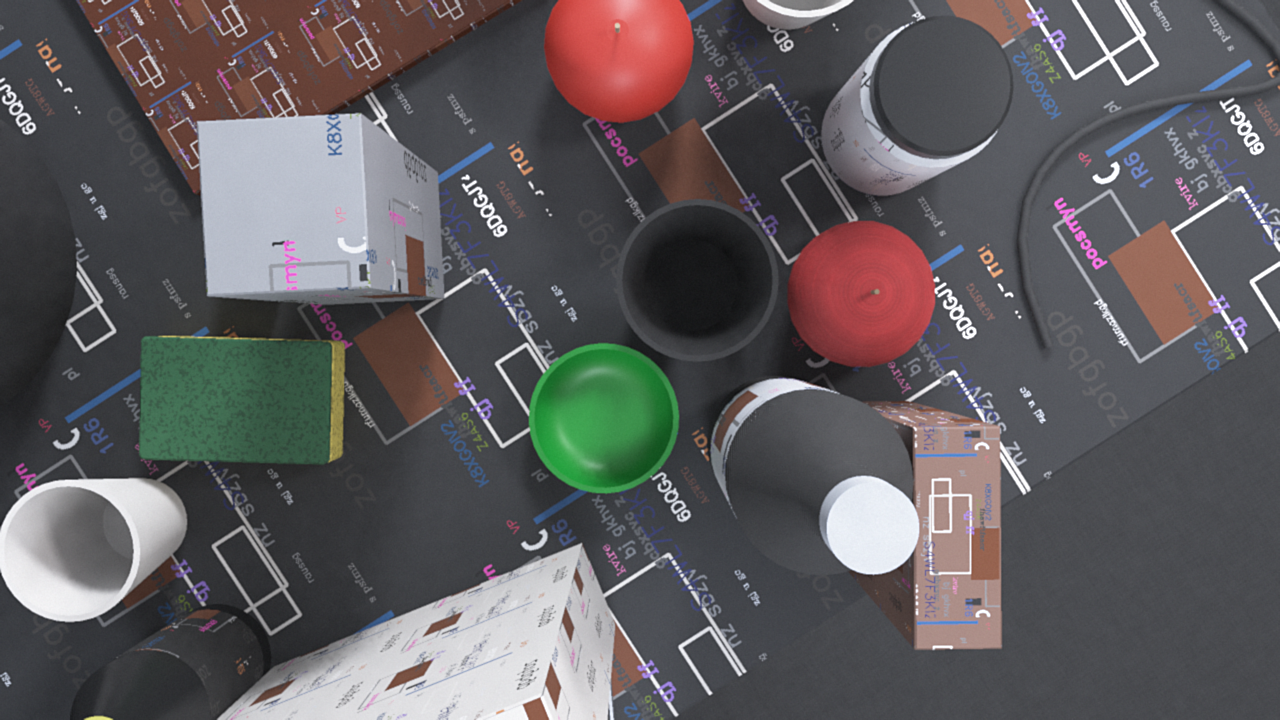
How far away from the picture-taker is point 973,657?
1.498m

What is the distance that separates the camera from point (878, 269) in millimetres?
638

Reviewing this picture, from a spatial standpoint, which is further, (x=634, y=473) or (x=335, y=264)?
(x=634, y=473)

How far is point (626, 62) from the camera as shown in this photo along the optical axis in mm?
636

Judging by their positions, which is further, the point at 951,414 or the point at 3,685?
the point at 3,685

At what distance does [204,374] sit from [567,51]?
0.258 metres

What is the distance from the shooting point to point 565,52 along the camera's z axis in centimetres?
64.3

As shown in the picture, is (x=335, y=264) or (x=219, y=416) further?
(x=219, y=416)

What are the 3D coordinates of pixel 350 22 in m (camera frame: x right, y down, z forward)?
(-0.159, -0.185, 0.694)

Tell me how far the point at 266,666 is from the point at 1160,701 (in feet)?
3.836

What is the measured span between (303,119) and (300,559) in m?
0.296

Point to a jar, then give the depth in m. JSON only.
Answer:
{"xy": [918, 105], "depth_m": 0.557}

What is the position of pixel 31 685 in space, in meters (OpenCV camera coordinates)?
(-0.344, 0.184, 0.715)

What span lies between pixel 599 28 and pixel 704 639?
0.339 m

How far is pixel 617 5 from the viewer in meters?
0.634

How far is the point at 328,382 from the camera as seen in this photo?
26.59 inches

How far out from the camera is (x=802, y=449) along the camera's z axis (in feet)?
1.601

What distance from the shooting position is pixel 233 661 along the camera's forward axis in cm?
65.6
